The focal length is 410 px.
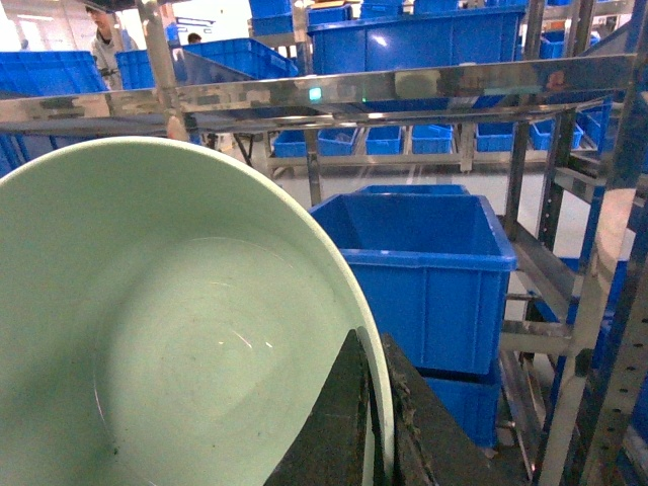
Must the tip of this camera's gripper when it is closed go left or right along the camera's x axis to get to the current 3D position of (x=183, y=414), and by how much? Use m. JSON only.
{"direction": "left", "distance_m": 0.055}

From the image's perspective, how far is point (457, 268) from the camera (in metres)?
0.50

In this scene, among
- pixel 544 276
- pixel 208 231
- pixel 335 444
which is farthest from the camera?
pixel 544 276

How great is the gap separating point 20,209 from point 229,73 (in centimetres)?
84.3

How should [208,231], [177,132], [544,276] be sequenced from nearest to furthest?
1. [208,231]
2. [177,132]
3. [544,276]

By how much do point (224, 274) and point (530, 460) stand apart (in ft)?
3.43

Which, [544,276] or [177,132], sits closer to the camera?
[177,132]

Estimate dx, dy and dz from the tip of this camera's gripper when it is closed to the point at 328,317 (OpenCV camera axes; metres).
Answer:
(-0.009, -0.006, 0.004)

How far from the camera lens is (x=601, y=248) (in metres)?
0.56

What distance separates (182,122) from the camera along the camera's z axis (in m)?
0.70

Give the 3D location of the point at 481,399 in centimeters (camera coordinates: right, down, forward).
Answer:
(33.7, 32.7, 89.3)

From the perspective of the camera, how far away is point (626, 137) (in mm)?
502

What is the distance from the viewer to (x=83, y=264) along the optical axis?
0.12m

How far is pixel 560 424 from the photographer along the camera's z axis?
720mm

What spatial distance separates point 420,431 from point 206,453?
0.272ft

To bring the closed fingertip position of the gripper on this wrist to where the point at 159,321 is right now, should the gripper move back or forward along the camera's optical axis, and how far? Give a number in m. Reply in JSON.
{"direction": "forward", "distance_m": 0.027}

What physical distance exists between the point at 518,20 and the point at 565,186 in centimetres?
45.2

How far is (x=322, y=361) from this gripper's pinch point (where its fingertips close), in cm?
1.6

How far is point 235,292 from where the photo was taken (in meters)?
0.12

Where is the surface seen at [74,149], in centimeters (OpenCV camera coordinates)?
(-5.2, -2.1, 8.2)

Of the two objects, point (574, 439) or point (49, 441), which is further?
point (574, 439)

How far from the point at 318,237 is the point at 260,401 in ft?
0.21

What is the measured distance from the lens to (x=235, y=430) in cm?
12.1

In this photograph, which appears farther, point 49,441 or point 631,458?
point 631,458

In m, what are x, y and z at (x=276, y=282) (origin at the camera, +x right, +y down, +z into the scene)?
(-0.015, 0.009, 0.116)

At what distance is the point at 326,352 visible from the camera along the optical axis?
0.11 meters

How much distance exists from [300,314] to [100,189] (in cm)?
6.0
